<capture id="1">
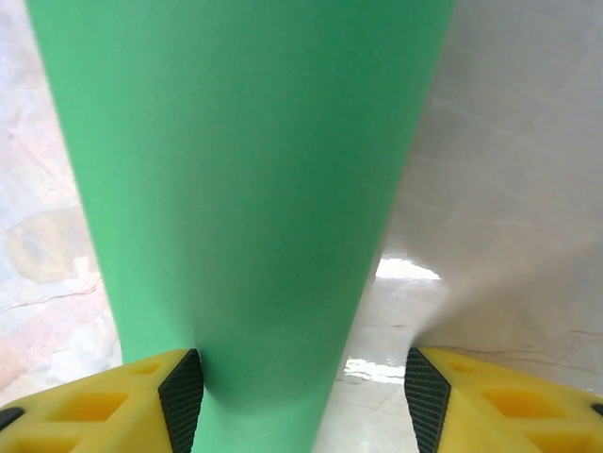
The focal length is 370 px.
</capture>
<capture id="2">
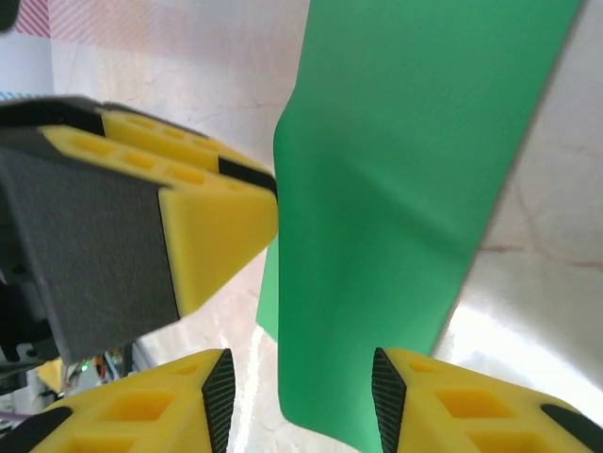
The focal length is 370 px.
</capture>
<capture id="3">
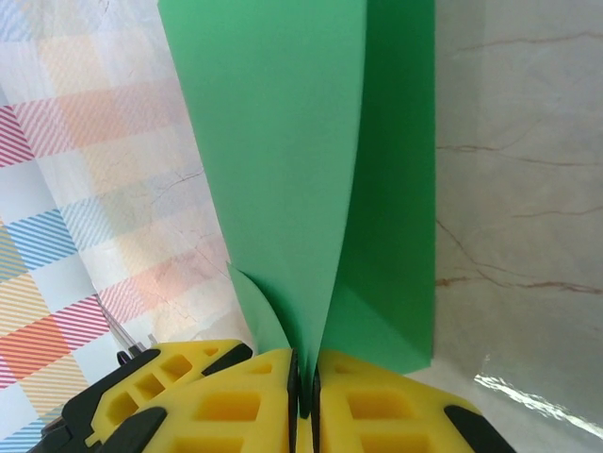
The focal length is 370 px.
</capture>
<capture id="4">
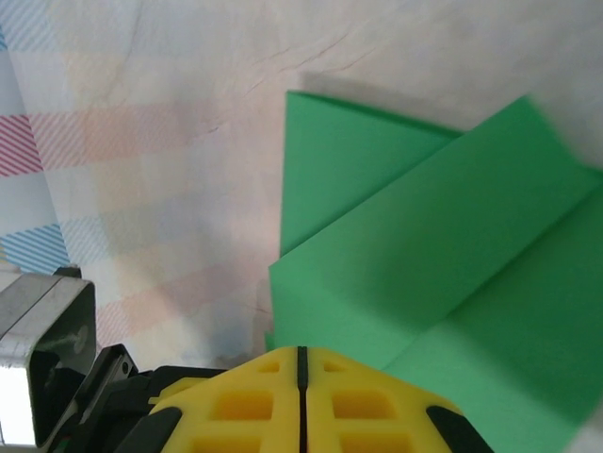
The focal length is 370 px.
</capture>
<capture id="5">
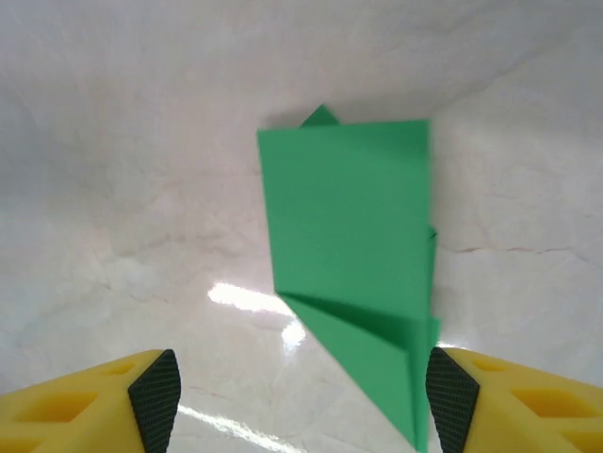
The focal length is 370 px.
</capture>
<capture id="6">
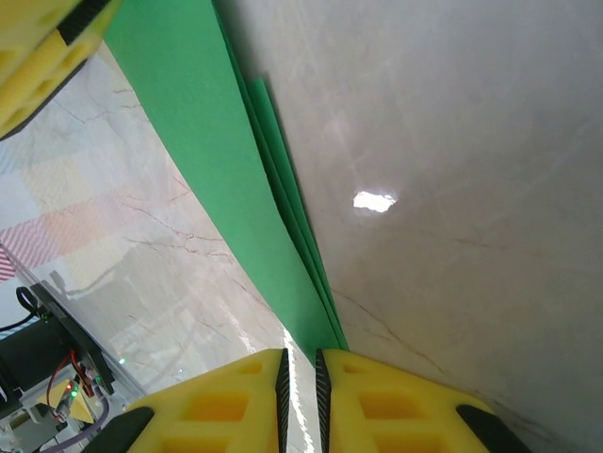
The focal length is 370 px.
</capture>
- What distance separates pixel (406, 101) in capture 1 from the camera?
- Approx. 0.065 meters
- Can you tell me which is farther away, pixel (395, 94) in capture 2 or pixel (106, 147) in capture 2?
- Pixel (395, 94) in capture 2
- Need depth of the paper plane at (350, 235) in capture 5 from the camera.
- Approx. 0.199 meters
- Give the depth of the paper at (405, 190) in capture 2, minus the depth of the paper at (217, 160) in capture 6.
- 0.040 meters
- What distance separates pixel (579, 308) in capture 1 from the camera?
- Approx. 0.070 meters
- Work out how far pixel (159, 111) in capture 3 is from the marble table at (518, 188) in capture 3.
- Approx. 0.145 meters
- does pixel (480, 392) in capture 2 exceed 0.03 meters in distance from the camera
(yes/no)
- Yes
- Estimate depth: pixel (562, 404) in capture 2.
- Approx. 0.062 meters
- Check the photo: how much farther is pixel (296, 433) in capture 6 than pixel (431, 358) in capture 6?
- Approx. 0.058 meters
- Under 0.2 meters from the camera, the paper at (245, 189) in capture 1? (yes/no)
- Yes
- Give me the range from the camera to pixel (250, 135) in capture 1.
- Approx. 0.077 meters
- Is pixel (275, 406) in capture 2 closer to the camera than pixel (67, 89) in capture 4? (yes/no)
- Yes
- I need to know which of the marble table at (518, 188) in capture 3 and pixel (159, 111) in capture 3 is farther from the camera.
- Pixel (159, 111) in capture 3
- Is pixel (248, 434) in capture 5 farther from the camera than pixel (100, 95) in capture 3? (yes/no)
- Yes
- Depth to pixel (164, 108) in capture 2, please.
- Approx. 0.264 meters
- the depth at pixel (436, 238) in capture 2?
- Approx. 0.119 meters
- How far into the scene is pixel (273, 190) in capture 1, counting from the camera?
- Approx. 0.080 meters
